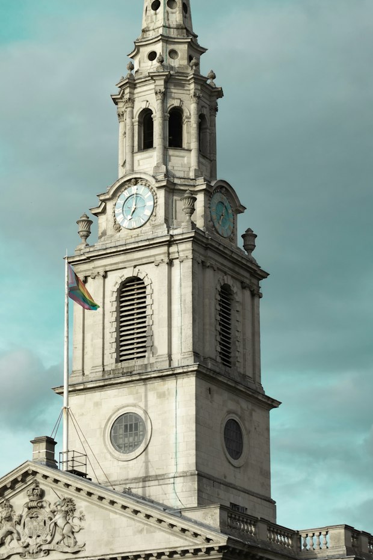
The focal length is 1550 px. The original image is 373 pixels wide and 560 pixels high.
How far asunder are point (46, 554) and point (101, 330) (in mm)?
14177

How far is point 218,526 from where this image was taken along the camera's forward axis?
59600mm

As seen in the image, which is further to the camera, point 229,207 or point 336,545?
point 229,207

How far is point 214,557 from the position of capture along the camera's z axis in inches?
2314

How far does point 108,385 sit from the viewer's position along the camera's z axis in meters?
72.5

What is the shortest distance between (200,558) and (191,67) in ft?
96.8

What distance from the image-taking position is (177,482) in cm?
6886

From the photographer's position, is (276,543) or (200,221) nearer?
(276,543)

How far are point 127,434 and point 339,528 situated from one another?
12150mm

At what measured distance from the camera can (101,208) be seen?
77.6 metres

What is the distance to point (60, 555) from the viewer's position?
6287cm

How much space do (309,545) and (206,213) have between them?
724 inches

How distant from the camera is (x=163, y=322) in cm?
7246

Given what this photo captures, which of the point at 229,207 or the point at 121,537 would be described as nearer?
the point at 121,537

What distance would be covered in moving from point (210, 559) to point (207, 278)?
18.4 m

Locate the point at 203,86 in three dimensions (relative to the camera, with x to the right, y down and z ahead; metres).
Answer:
(0.85, -9.90, 79.23)

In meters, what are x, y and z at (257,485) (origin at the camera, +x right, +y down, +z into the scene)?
(3.37, 9.74, 74.05)

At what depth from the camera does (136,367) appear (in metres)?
72.5

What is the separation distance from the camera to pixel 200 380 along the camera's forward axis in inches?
2779

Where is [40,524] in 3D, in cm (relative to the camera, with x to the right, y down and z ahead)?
(-600, 1003, 6403)

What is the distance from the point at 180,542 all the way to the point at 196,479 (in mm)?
8761
